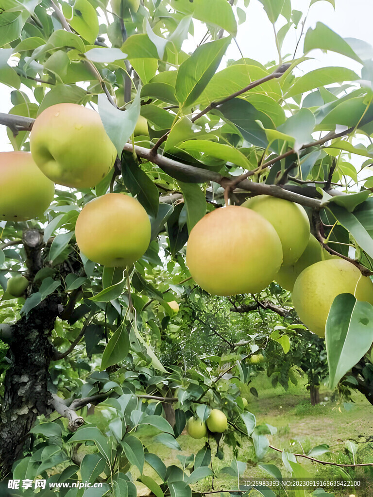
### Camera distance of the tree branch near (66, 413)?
roughly 0.946 m

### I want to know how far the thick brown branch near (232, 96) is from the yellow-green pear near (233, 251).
roughly 0.143 m

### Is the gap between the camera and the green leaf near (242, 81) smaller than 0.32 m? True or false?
false

